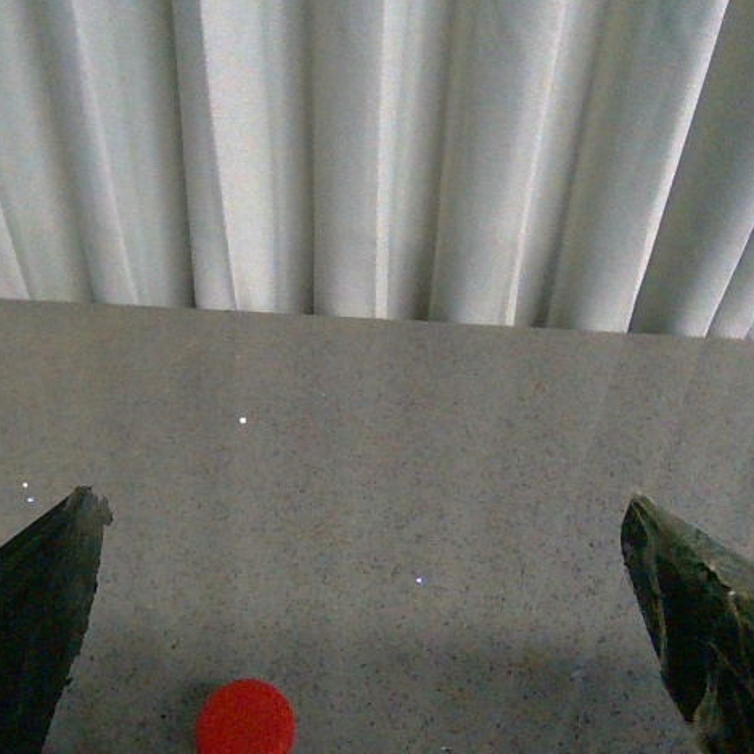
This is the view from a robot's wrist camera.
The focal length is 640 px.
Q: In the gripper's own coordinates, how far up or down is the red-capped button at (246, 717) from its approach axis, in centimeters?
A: down 16.4 cm
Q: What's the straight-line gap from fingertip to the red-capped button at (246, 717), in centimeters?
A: about 18.0 cm
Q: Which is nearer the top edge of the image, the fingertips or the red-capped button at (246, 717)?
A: the fingertips
